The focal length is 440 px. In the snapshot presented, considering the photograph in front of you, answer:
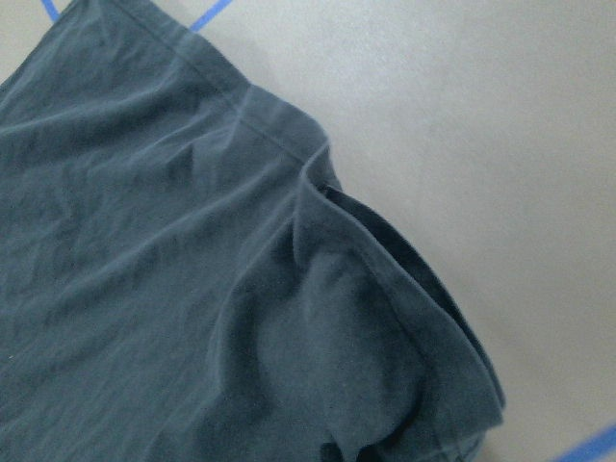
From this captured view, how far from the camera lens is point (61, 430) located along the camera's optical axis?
0.949 ft

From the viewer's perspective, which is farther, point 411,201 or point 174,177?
point 174,177

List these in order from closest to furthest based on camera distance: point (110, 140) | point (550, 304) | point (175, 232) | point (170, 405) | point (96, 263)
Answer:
point (550, 304), point (170, 405), point (175, 232), point (96, 263), point (110, 140)

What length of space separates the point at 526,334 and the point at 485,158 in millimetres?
104

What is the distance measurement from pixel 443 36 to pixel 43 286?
332 millimetres

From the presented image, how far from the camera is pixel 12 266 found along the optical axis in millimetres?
339

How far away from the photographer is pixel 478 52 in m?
0.28

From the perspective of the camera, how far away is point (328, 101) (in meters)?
0.31

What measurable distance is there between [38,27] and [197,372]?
0.39 m

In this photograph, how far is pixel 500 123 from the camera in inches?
10.57

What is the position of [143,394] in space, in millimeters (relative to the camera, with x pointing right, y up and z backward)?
(-102, -102, -275)

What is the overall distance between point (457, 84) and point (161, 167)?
0.21 metres

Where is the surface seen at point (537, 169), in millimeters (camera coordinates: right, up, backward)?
(131, 34, -256)

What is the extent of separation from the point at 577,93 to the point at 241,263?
0.22 metres

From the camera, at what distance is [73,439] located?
0.931 feet

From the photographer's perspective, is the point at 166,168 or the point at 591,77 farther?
the point at 166,168

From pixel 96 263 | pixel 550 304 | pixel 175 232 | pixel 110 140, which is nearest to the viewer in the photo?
pixel 550 304

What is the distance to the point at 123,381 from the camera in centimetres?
28.4

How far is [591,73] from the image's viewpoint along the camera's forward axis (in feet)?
0.84

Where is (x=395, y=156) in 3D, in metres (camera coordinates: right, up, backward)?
(0.055, 0.047, -0.287)

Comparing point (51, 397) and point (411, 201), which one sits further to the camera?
point (51, 397)

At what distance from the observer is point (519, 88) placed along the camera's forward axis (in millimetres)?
270

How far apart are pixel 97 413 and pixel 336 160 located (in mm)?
225
